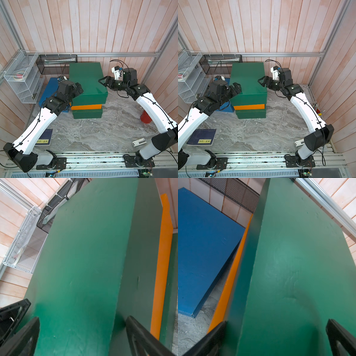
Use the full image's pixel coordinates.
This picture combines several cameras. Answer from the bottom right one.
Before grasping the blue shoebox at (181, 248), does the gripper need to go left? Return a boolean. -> true
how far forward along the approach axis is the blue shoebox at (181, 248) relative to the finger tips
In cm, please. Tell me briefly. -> Approx. 21.1 cm.
